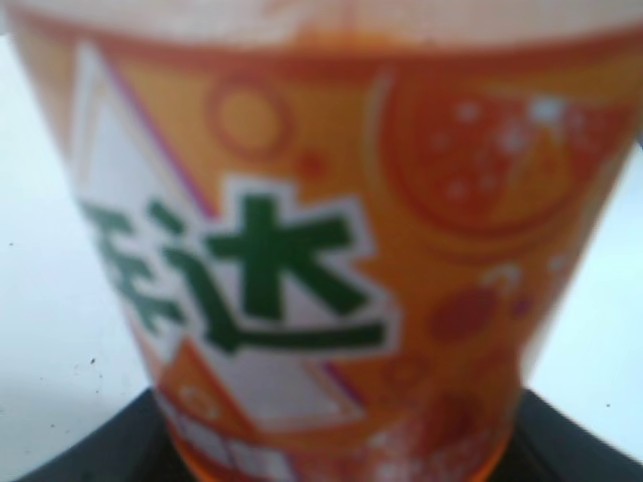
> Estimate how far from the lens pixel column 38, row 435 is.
That's 0.169 m.
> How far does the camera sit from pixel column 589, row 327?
It's roughly 0.208 m from the lens.
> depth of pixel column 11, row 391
About 0.180 m.
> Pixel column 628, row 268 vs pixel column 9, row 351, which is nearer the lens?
The closer one is pixel column 9, row 351.
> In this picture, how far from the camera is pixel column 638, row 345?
Depth: 0.201 m.
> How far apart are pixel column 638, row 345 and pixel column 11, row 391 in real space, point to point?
About 0.241 m, straight-line.
